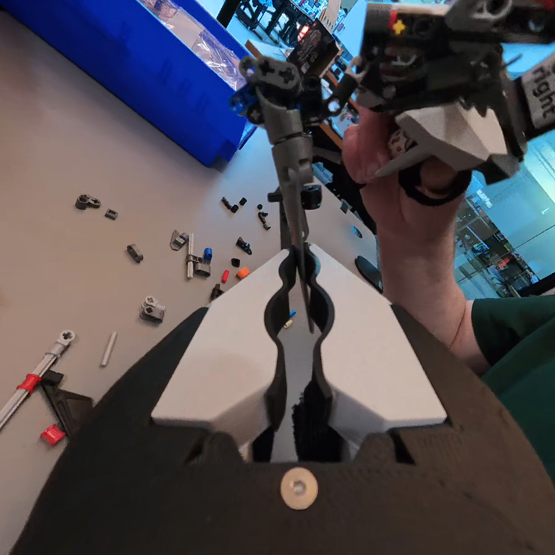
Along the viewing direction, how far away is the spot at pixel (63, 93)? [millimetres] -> 319 millimeters.
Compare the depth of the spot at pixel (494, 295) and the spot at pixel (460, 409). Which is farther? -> The spot at pixel (494, 295).
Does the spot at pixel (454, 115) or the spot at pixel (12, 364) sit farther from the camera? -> The spot at pixel (12, 364).
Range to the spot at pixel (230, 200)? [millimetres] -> 401 millimeters.
